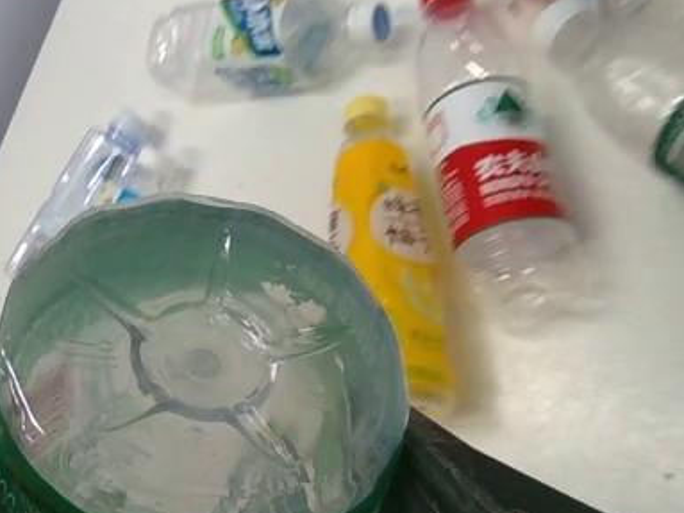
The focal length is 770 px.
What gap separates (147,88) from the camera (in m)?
0.704

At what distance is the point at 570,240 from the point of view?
1.428 ft

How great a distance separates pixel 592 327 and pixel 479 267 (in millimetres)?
70

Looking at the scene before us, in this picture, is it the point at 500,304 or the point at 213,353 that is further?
the point at 500,304

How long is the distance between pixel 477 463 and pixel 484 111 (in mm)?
374

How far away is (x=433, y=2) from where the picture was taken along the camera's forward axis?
0.520m

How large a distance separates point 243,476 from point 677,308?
15.17 inches

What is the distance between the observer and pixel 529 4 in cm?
50.8

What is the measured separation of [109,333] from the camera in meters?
0.101

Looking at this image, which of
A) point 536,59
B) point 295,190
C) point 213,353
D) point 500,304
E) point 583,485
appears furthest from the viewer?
point 295,190

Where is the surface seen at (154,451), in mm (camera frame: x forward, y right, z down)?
(93, -23, 24)

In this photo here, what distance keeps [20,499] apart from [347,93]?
1.700 ft

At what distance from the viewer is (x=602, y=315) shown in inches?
17.71

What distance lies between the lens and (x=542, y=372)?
456mm

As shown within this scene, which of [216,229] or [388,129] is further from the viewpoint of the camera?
[388,129]

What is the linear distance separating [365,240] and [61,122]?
437 mm

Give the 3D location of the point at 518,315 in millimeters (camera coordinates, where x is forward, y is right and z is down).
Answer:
(470, 99, 35)

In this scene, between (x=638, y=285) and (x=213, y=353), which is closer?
(x=213, y=353)

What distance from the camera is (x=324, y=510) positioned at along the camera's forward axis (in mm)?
97

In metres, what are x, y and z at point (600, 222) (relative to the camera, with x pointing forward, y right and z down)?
(0.467, 0.141, -0.018)

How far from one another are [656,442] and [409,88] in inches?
10.87

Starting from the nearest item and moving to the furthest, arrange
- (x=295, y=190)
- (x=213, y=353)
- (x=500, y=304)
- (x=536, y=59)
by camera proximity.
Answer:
(x=213, y=353) → (x=500, y=304) → (x=536, y=59) → (x=295, y=190)

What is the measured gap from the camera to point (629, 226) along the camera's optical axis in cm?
46.0
